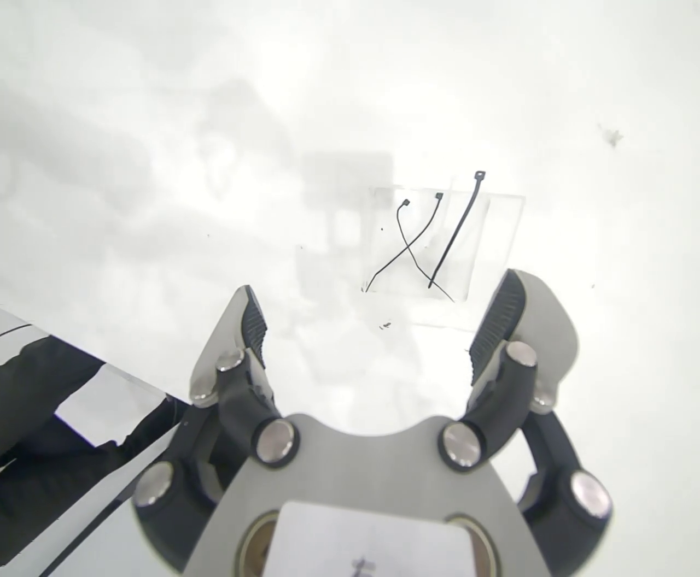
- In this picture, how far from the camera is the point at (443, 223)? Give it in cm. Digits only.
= 18.5
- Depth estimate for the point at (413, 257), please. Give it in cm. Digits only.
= 19.5
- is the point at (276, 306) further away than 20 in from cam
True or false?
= false
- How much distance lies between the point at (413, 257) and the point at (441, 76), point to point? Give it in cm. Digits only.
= 12.1
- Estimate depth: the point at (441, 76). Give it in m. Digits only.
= 0.157
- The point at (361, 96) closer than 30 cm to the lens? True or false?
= true
